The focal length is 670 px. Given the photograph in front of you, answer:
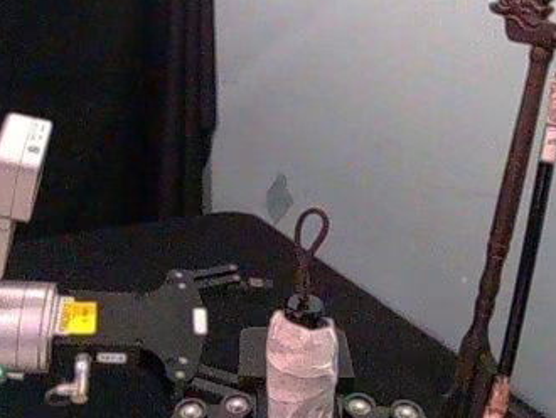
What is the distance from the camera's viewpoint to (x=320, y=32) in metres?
0.796

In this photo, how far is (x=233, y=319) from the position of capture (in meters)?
0.714

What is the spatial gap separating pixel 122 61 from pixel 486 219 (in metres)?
0.607

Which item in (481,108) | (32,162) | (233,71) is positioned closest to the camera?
(32,162)

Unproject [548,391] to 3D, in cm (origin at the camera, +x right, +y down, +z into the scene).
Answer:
(23.7, 15.9, 60.5)

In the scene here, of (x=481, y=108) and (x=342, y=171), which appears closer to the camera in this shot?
(x=481, y=108)

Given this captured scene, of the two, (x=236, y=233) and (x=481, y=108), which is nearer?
(x=481, y=108)

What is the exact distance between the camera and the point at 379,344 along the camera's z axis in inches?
27.42

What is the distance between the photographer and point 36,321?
16.41 inches

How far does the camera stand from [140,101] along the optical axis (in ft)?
3.371

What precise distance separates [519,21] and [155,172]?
78.0 centimetres

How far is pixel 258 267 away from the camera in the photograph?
83.3cm

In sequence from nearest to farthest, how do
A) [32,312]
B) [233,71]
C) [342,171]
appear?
[32,312] → [342,171] → [233,71]

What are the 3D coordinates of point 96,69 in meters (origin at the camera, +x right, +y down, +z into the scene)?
(-0.270, -0.207, 0.968)

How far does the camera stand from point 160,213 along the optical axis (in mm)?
1100

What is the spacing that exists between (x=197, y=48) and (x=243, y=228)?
29.7 centimetres

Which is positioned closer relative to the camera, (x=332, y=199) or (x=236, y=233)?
(x=332, y=199)

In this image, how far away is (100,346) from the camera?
42.6 cm

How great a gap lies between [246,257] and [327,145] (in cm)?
17.5

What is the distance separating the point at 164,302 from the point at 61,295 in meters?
0.067

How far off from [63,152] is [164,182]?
0.566 feet

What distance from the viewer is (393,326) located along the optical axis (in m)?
0.732

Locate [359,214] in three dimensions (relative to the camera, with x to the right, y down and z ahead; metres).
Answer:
(0.096, 0.006, 0.794)
